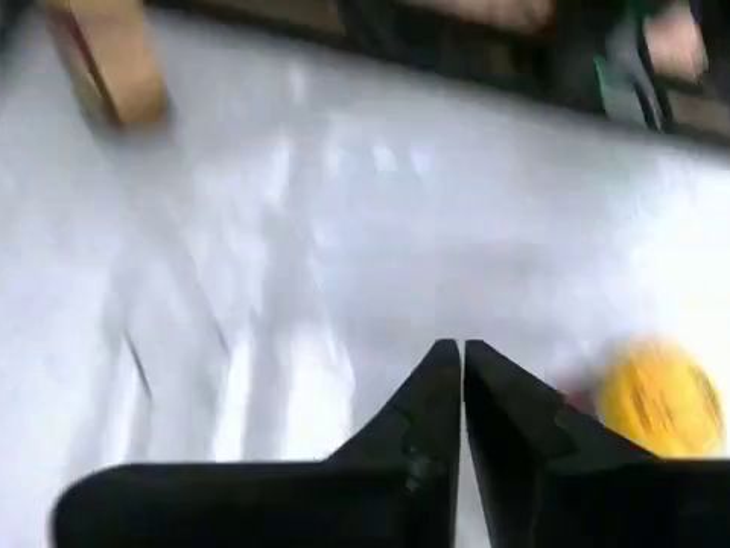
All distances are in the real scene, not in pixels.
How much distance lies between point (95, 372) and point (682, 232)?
391mm

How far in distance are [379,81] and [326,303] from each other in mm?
176

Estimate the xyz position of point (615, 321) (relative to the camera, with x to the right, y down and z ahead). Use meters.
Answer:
(0.165, 0.032, 0.309)

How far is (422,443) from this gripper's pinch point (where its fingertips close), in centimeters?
4.8

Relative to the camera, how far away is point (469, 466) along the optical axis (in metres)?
0.257

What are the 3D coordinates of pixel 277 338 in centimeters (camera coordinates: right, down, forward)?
(-4.6, 3.5, 27.1)

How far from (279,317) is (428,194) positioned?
12.6cm

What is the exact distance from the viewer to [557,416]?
6.7 cm

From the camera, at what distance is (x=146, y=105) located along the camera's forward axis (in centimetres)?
28.9

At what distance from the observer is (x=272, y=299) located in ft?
0.916

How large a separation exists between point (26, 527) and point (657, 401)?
0.858ft

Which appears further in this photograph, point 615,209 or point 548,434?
point 615,209

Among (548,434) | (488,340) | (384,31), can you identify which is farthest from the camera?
(384,31)

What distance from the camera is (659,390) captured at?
0.563 feet

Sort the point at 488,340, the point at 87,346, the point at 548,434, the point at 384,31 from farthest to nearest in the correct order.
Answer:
the point at 384,31, the point at 488,340, the point at 87,346, the point at 548,434

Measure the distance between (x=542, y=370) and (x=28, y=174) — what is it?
0.310 meters

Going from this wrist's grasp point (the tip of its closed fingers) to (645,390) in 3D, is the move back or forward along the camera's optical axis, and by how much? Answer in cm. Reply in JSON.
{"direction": "forward", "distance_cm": 6.4}

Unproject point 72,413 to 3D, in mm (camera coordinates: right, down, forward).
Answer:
(-135, 65, 243)

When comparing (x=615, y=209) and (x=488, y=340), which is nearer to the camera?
(x=488, y=340)

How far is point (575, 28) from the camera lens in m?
0.325

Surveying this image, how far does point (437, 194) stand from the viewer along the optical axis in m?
0.326

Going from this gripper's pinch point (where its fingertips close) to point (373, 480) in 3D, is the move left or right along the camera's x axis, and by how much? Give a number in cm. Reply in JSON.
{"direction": "left", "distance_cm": 2.2}

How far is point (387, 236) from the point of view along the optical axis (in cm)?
30.6

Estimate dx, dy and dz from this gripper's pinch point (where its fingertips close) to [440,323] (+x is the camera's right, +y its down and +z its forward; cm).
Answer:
(2.2, 1.0, 18.1)

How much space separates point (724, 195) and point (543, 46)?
0.196 m

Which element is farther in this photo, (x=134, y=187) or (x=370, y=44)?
(x=370, y=44)

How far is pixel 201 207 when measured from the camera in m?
0.295
